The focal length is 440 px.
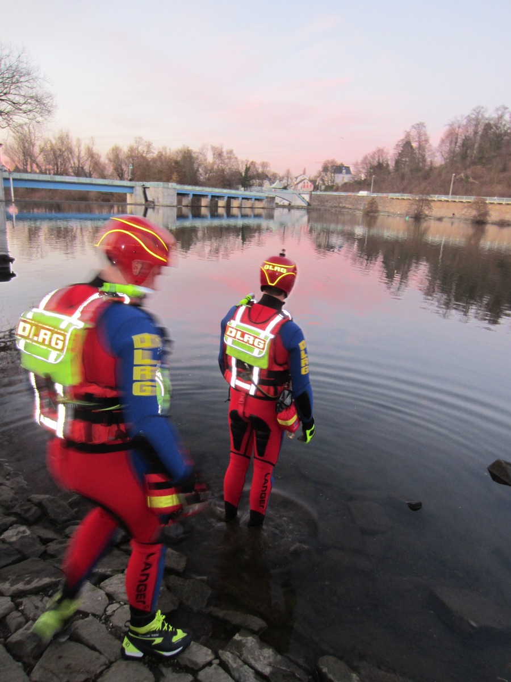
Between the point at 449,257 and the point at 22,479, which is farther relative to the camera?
the point at 449,257

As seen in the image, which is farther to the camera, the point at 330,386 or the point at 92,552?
the point at 330,386

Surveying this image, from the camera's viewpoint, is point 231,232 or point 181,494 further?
point 231,232

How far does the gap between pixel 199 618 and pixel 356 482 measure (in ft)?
8.62

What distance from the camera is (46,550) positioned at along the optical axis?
137 inches

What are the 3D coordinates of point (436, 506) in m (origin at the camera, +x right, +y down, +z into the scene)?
(2.02, 1.84, 4.86)

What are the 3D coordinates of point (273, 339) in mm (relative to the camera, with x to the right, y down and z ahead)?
(145, -11, 3428)

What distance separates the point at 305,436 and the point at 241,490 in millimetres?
866

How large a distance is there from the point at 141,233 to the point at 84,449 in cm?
112

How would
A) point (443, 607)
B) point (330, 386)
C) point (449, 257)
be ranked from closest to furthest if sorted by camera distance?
point (443, 607) < point (330, 386) < point (449, 257)

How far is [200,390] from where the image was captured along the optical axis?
720 cm

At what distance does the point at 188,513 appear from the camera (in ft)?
7.91

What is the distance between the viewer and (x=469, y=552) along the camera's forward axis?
13.8 ft

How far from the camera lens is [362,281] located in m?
18.7

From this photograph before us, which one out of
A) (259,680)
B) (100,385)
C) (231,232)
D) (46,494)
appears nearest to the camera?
(100,385)

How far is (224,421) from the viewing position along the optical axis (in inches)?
248

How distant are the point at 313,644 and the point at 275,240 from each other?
108 ft

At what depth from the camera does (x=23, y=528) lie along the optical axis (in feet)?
12.0

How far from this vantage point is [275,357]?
348cm

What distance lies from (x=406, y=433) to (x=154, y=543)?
4956 mm

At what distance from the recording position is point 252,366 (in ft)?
11.8

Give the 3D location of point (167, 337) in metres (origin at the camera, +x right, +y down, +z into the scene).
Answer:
(-0.46, -0.02, 2.29)

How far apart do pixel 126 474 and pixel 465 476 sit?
478 centimetres
